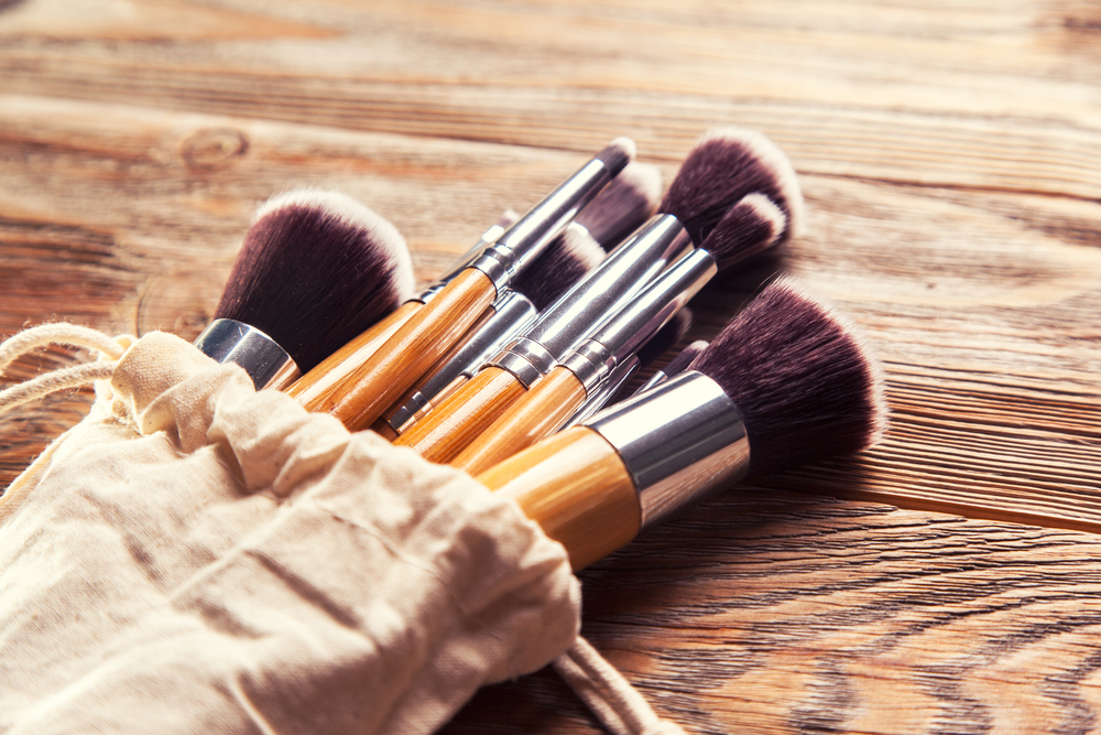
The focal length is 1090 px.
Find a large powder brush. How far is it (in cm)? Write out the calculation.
Pixel: (628, 277)
Endpoints: (416, 449), (780, 151)
Size in pixels = sqrt((780 - 416)^2 + (449 - 151)^2) = 470 px
Physical size: about 9.9 cm
Distance from the camera = focal length * physical size / size in pixels = 1090 * 9.9 / 470 = 23.0 cm
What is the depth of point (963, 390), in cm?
23.6
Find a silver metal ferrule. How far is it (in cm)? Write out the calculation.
Pixel: (597, 296)
Endpoints: (511, 371), (680, 224)
Size in pixels = sqrt((680 - 511)^2 + (371 - 224)^2) = 224 px
Physical size: about 4.5 cm
Distance from the camera = focal length * physical size / size in pixels = 1090 * 4.5 / 224 = 21.9 cm
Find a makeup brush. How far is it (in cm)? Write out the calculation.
Pixel: (706, 428)
Endpoints: (527, 514), (864, 348)
Size in pixels = sqrt((864 - 527)^2 + (514 - 348)^2) = 376 px
Physical size: about 6.9 cm
Distance from the camera = focal length * physical size / size in pixels = 1090 * 6.9 / 376 = 20.0 cm
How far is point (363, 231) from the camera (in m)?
0.223
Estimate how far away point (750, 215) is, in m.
0.232
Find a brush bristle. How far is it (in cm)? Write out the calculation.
Pixel: (796, 379)
Endpoints: (748, 306), (847, 452)
Size in pixels = sqrt((847 - 748)^2 + (452 - 306)^2) = 176 px
Physical size: about 3.3 cm
Distance from the camera = focal length * physical size / size in pixels = 1090 * 3.3 / 176 = 20.4 cm
